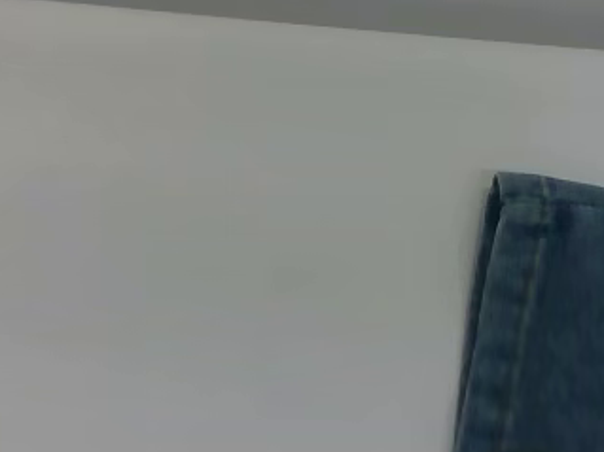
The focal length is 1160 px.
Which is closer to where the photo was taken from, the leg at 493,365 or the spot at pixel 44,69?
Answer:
The leg at 493,365.
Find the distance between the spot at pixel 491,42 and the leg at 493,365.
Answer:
168 mm.
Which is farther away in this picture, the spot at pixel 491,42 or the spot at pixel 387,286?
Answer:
The spot at pixel 491,42.
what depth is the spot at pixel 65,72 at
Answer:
494 mm.
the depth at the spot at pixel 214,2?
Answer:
544 mm.
